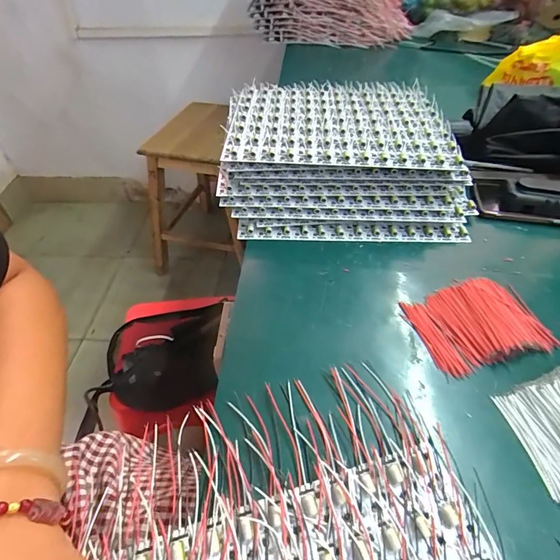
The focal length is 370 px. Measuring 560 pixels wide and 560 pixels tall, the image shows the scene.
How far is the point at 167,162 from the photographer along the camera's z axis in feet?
3.540

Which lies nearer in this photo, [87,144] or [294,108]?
[294,108]

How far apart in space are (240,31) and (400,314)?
103.5cm

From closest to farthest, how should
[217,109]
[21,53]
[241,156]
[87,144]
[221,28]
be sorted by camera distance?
[241,156] < [221,28] < [217,109] < [21,53] < [87,144]

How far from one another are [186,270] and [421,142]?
1.111 m

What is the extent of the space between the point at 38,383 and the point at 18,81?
169.3cm

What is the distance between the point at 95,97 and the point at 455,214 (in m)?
1.577

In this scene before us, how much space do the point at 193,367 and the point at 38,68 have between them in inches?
57.46

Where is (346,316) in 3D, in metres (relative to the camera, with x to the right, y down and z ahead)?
(0.068, 0.038, 0.382)

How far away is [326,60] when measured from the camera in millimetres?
1007

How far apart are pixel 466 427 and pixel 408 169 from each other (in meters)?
0.297

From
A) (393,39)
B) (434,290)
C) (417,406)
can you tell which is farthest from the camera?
(393,39)

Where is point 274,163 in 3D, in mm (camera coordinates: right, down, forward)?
(-6, -141, 455)

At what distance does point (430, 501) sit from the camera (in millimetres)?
263

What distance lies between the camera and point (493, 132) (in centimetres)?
55.3

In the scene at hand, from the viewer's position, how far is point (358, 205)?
469mm

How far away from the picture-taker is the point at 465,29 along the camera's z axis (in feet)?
2.972

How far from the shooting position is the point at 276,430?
297mm

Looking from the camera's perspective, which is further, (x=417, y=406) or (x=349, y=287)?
(x=349, y=287)

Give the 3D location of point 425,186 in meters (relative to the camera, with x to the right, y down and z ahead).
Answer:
(0.183, -0.118, 0.472)

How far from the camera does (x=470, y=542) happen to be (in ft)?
0.812

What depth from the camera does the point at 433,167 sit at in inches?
17.72
